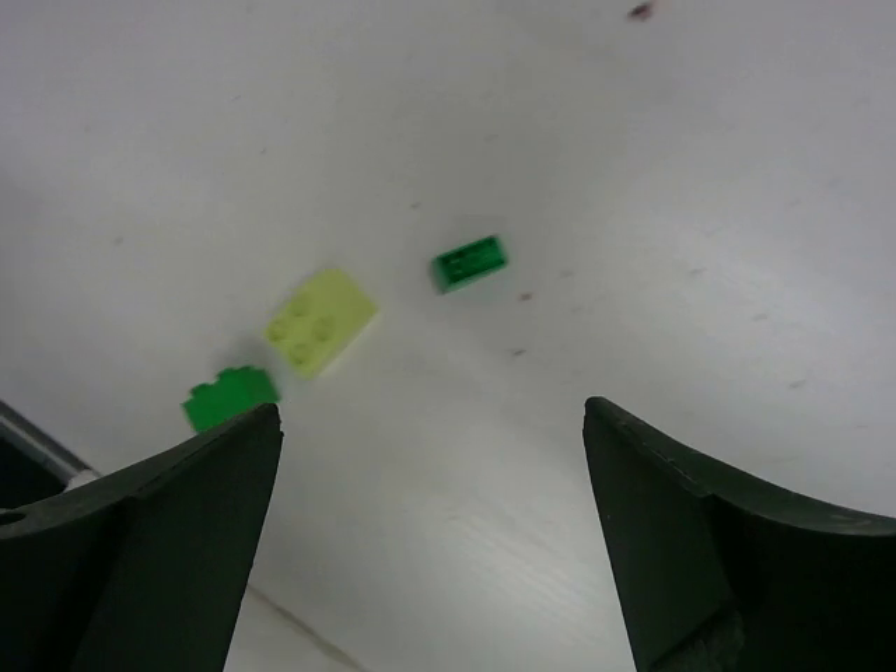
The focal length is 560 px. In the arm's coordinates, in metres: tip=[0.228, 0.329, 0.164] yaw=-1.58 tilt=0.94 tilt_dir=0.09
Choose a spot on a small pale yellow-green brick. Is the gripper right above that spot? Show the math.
Small pale yellow-green brick: at (328, 311)
Where the gripper would land: (477, 393)
Offset right in the picture ≈ -0.067 m
Offset up in the picture ≈ 0.039 m
Picture right, in the arm's axes = (cos(yaw), sin(yaw)) = (cos(-1.58), sin(-1.58)) = (-0.009, -1.000)
Picture up, in the arm's axes = (-sin(yaw), cos(yaw)) = (1.000, -0.009)
Move = offset right × picture right + offset up × picture up = -0.067 × (-0.009, -1.000) + 0.039 × (1.000, -0.009) = (0.040, 0.067) m
Goal = tip + move = (0.228, 0.329) + (0.040, 0.067) = (0.268, 0.396) m
Length of the move = √(0.040² + 0.067²) = 0.078 m
Lined up (within 0.02 m)? 0.078 ≥ 0.02, so no
